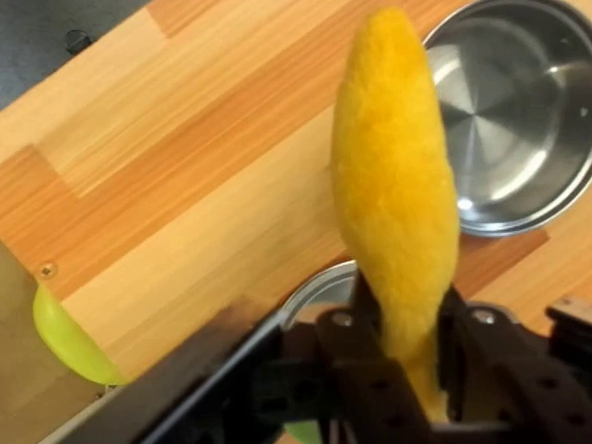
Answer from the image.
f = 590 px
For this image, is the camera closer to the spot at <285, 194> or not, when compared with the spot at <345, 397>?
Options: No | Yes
No
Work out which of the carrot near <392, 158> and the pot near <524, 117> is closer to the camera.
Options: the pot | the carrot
the carrot
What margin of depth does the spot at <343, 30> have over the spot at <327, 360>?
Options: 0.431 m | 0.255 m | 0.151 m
0.151 m
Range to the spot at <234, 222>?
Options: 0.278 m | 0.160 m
0.278 m
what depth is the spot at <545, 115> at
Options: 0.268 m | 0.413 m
0.268 m
